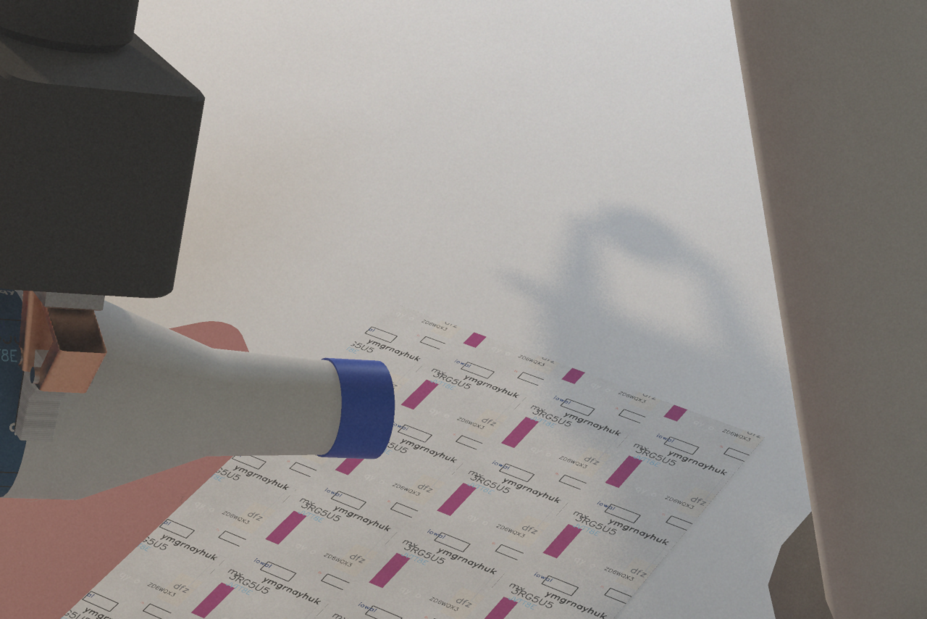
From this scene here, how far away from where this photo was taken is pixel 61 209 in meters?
0.716

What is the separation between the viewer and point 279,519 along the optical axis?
127.2 centimetres

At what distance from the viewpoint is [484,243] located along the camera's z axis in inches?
56.92

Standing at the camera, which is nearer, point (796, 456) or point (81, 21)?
point (81, 21)

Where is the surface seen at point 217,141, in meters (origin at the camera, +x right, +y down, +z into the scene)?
(-0.136, -0.093, 1.528)

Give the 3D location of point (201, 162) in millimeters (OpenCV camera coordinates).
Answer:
(-144, -80, 1512)

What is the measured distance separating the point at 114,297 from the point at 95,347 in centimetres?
69.5

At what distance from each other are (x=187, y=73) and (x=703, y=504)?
1.542ft

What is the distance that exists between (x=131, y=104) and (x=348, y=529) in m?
0.574

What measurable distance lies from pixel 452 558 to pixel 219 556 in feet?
0.348

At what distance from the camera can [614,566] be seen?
1242 millimetres

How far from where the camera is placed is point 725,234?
1.448 metres

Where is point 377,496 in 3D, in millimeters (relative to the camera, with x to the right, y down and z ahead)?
(-40, 87, 1284)

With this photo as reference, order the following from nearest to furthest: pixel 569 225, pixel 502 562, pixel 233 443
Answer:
pixel 233 443 → pixel 502 562 → pixel 569 225

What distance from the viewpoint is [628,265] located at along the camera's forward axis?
4.683 feet

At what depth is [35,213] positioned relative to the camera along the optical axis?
713 mm

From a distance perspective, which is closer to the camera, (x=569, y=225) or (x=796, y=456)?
(x=796, y=456)

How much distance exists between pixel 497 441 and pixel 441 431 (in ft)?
0.091

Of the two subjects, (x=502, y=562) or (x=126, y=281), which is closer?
(x=126, y=281)

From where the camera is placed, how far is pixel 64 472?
775mm

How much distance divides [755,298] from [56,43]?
71.2 centimetres

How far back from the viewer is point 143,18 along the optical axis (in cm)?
163.7

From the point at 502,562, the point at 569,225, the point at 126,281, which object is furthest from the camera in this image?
the point at 569,225
